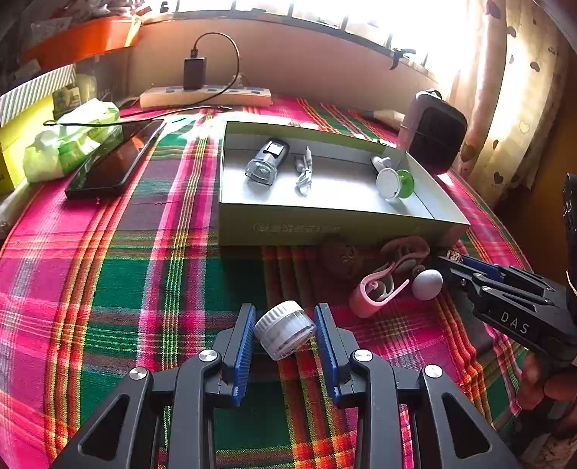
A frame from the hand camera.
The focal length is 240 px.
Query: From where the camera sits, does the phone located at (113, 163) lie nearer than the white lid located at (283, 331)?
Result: No
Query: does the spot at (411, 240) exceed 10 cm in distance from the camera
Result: Yes
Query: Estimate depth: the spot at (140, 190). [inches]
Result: About 7.0 in
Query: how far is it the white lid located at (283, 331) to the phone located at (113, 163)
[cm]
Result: About 23.1 cm
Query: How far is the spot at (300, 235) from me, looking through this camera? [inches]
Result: About 6.1 in
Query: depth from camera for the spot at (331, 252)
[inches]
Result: About 5.7 in
